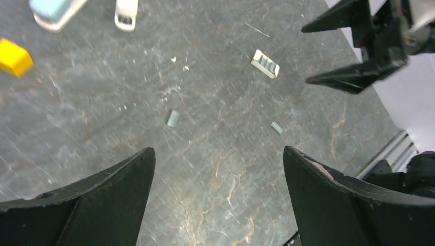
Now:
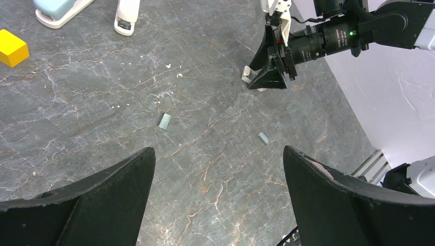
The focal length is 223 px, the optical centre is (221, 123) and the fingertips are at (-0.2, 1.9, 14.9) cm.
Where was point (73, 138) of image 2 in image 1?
[83, 143]
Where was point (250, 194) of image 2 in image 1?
[263, 187]
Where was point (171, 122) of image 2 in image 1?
[180, 118]
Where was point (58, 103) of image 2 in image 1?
[66, 109]
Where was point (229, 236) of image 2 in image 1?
[243, 230]
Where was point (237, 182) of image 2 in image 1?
[250, 176]
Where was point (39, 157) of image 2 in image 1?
[53, 165]
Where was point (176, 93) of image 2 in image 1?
[183, 87]
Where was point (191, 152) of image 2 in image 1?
[201, 148]
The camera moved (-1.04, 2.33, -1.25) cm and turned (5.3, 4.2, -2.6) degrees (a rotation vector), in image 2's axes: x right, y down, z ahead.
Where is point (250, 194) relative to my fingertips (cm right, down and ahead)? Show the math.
In image 1: (263, 187)
Lens distortion: small
With the camera's turn undone = (263, 187) rotated by (-5.3, -4.2, 2.6) degrees = (244, 211)
Shift in y = 211 - 194 = 17 px
Pixels from centre = 211 - 123 = 88 px
Depth = (focal length * move down - pixels from centre * move ahead) / shift = (223 * 2.33 - 88 * (-1.25)) / 17 = (519.59 - (-110)) / 17 = 629.59 / 17 = 37.0 cm
Right of the camera = (x - centre x) * depth / focal length = (250 - 221) * 37.0 / 223 = 4.8 cm
Down from the camera = (y - centre y) * depth / focal length = (194 - 123) * 37.0 / 223 = 11.8 cm
Offset = (right, down, depth) - fingertips = (4.8, 11.8, 37.0) - (-0.2, 1.9, 14.9) = (5.0, 9.9, 22.1) cm
Would the fingertips close on that exact spot? no
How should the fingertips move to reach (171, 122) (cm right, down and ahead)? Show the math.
In image 1: (180, 118)
Lens distortion: small, but the parallax is too slight for a reliable depth
Depth by eye ≈ 34.7 cm
Right of the camera = (x - centre x) * depth / focal length = (171 - 221) * 34.7 / 223 = -7.8 cm
Down from the camera = (y - centre y) * depth / focal length = (122 - 123) * 34.7 / 223 = -0.2 cm
Offset = (right, down, depth) - fingertips = (-7.8, -0.2, 34.7) - (-0.2, 1.9, 14.9) = (-7.6, -2.1, 19.8) cm
Would the fingertips close on that exact spot? no
